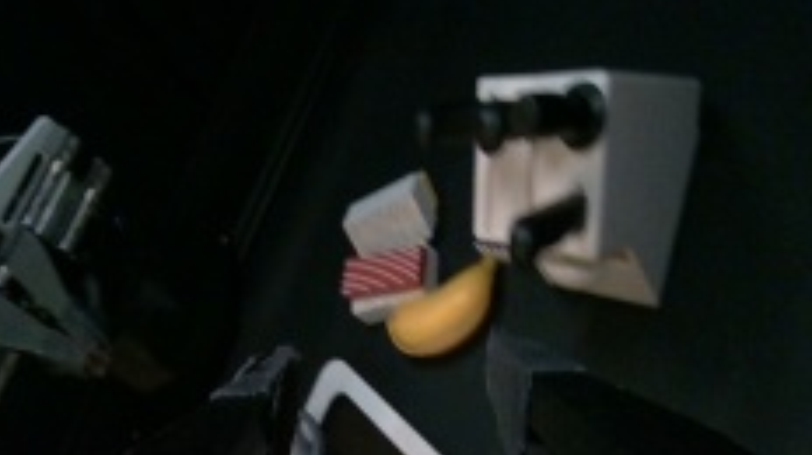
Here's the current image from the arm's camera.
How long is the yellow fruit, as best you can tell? 8.0 cm
